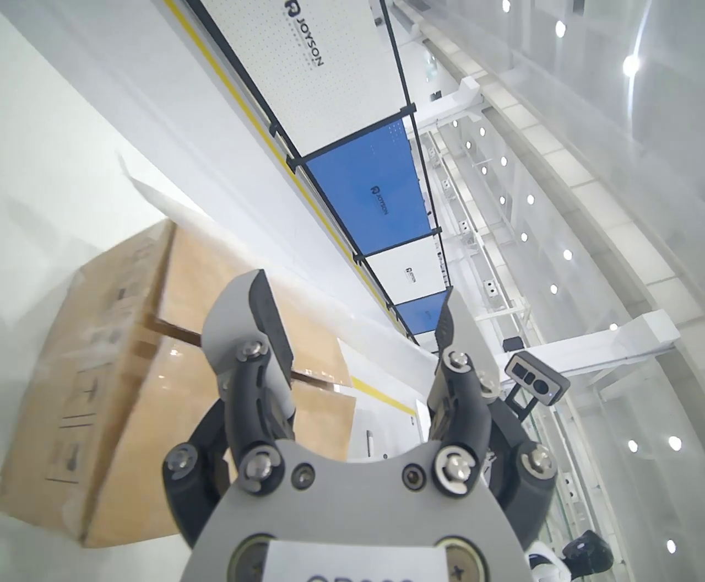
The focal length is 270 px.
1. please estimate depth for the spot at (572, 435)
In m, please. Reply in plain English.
The depth at the spot at (572, 435) is 5.17 meters.
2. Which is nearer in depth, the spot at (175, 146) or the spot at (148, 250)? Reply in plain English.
Comparing the spot at (175, 146) with the spot at (148, 250), the nearer to the camera is the spot at (148, 250).
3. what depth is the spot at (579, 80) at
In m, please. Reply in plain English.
The estimated depth of the spot at (579, 80) from the camera is 4.00 meters.
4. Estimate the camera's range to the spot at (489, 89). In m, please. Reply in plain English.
The z-distance from the camera to the spot at (489, 89) is 5.62 meters.
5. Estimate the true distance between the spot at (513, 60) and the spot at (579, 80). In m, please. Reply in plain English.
Measured in 3D, the distance from the spot at (513, 60) to the spot at (579, 80) is 1.76 meters.
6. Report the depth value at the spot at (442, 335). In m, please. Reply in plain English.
In this image, the depth of the spot at (442, 335) is roughly 0.11 meters.
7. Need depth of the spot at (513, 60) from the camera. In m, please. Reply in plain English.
In this image, the depth of the spot at (513, 60) is roughly 5.13 meters.
